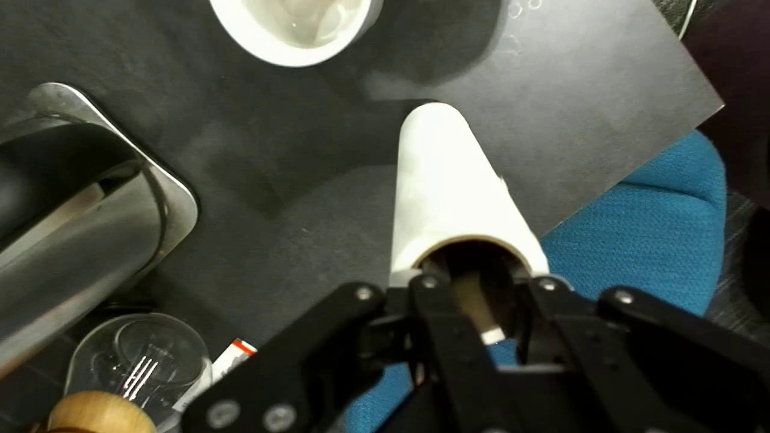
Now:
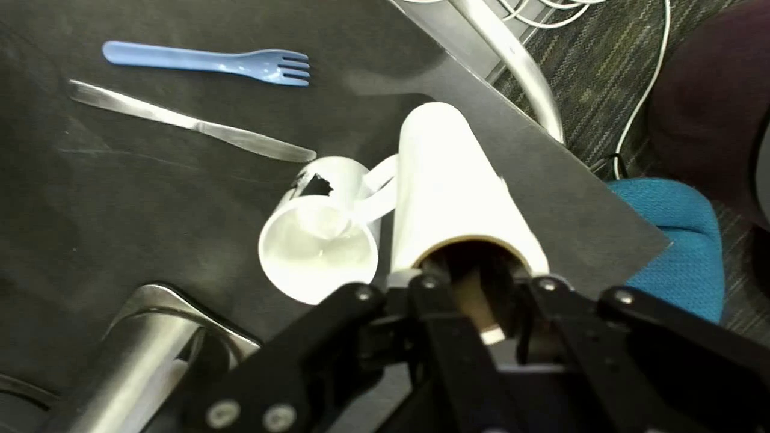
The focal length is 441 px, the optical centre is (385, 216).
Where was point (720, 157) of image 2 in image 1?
[739, 122]
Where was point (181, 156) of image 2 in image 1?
out of view
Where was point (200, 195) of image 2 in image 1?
out of view
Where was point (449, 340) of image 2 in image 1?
on the gripper
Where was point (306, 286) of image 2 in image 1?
[241, 34]
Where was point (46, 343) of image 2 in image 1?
out of view
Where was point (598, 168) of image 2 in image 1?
hidden
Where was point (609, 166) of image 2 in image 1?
hidden
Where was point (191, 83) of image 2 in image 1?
out of view
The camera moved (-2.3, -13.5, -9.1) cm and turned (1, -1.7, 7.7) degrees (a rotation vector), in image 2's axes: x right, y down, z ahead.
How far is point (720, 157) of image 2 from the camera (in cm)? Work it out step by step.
Same point in image 1: (739, 122)
Lens distortion: small
Without the rotation = (739, 122) rotated by (-1, 1.7, -7.7) degrees = (744, 80)
Disparity in y = 80 − 157 = -77 px
Pixels from centre = 80 − 216 = -136 px
Depth = (focal length × move down − pixels from centre × move ahead) / disparity = (441 × (-13.5) − (-136) × (-9.1)) / (-77) = (-5953.5 − 1237.6) / (-77) = -7191.1 / (-77) = 93.4 cm
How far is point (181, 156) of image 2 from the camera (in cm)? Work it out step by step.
Same point in image 1: out of view, so can't triangulate
Estimated depth ≈ 40.3 cm
